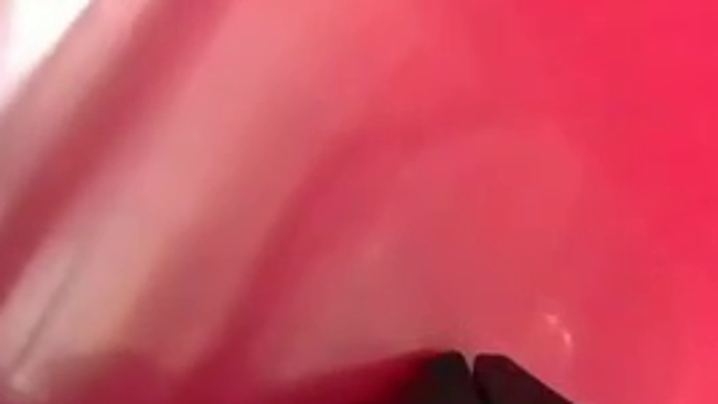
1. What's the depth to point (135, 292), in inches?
Depth: 3.7 in.
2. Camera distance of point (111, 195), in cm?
About 9.2 cm from the camera.
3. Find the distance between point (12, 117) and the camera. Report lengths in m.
I'd estimate 0.088 m.
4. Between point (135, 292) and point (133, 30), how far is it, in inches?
1.1 in or so.
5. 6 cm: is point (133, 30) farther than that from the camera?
yep
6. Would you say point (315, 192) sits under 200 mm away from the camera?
yep
